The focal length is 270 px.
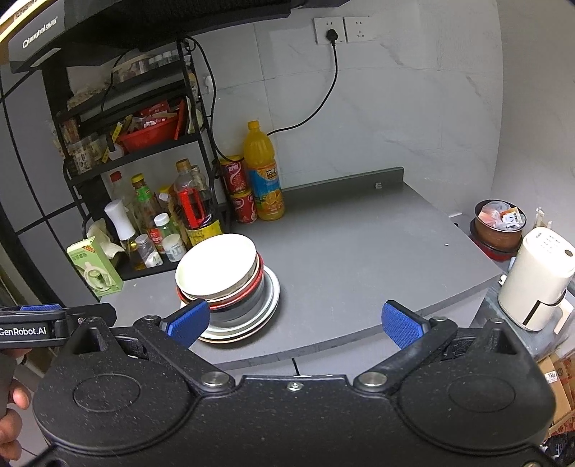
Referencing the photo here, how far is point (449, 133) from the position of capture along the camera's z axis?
2.482 ft

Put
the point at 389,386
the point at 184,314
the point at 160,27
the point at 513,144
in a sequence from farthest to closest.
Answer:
1. the point at 513,144
2. the point at 160,27
3. the point at 184,314
4. the point at 389,386

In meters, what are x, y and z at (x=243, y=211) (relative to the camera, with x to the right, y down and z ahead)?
(-0.138, -0.072, 0.725)

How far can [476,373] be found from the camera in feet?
0.164

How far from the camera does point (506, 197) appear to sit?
858mm

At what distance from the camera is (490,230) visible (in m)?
0.729

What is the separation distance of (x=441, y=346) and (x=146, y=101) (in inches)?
28.70

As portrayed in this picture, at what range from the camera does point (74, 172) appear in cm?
51.3

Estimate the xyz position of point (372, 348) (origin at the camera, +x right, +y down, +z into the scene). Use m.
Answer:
(0.146, 0.208, 0.463)

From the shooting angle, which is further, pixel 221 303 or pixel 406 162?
pixel 406 162

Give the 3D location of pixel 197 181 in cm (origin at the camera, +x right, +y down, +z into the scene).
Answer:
(-21.4, -12.2, 55.9)

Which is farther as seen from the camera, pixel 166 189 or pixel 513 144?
pixel 513 144

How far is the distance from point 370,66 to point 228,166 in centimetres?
47.5

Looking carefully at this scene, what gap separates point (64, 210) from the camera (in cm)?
67.7

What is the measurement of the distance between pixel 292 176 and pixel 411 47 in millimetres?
537

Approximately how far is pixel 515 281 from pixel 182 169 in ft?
2.885

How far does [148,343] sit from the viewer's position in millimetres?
69

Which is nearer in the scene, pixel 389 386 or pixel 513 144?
pixel 389 386

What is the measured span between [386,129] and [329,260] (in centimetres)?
44.3

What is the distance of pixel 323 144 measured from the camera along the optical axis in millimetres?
722

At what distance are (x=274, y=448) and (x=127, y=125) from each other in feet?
2.352

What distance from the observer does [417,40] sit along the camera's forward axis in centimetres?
56.7

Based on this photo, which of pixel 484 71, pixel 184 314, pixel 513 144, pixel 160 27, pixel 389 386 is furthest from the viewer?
pixel 513 144
